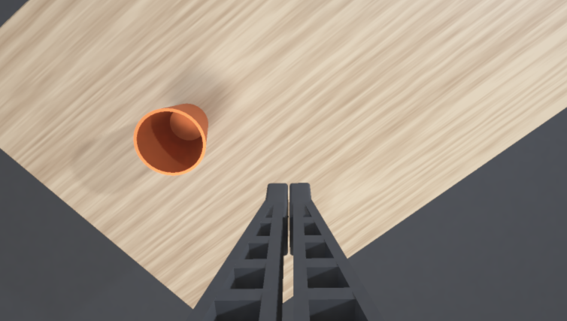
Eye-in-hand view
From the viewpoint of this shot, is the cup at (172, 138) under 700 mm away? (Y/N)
Y
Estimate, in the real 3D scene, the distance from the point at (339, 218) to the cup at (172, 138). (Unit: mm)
263 mm
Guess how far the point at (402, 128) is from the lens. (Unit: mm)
455 mm
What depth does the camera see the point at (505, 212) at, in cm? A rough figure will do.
132 cm
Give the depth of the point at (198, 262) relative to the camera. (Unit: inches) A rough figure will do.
20 in
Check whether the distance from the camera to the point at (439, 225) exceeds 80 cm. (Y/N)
Y
